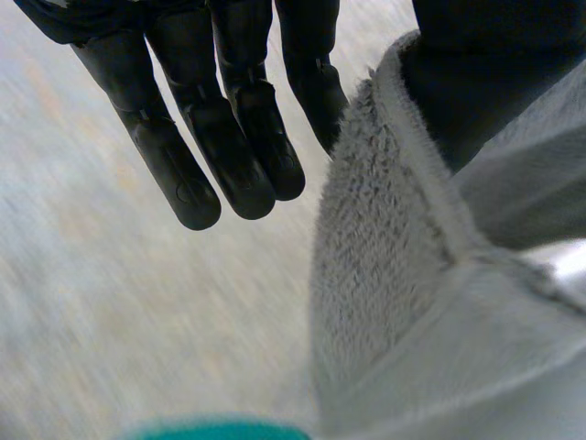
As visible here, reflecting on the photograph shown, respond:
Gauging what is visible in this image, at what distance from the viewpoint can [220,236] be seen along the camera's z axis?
0.518 metres

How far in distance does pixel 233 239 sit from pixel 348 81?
0.327 metres

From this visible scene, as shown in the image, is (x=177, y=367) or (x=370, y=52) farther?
(x=370, y=52)

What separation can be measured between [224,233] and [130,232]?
129 millimetres

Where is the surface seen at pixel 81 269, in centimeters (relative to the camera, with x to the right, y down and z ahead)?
(-28.4, 6.2, 47.7)

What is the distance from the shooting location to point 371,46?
619 mm

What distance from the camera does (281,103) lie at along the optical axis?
57.0 centimetres

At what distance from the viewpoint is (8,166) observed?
0.479m

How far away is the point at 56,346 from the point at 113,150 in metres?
0.271

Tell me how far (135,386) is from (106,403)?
40 mm

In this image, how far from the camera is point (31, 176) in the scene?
0.482 metres

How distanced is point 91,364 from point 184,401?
130 millimetres

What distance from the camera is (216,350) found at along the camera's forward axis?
0.494 metres

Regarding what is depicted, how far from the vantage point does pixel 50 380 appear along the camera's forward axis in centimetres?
45.0

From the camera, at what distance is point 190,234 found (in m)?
0.511

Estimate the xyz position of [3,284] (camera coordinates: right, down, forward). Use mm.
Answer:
(-372, 79, 456)

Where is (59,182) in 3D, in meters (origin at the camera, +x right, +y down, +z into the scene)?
(-0.320, -0.055, 0.488)

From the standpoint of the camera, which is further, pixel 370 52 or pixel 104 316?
pixel 370 52

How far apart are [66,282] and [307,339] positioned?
33.6 centimetres

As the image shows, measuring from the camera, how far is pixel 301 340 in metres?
0.518
